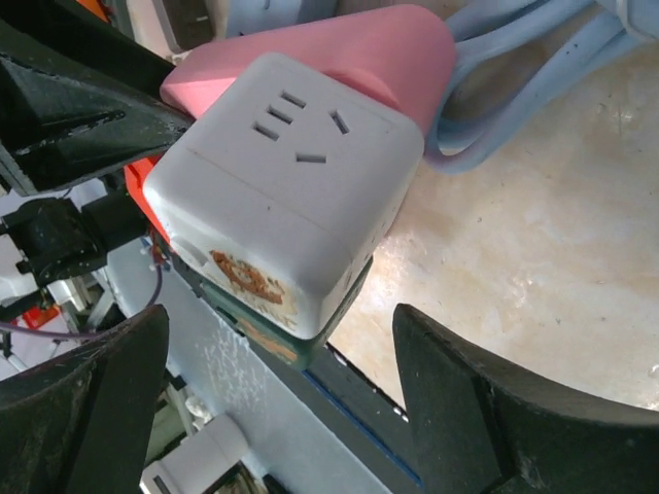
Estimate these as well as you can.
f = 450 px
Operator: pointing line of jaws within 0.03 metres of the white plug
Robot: Nope
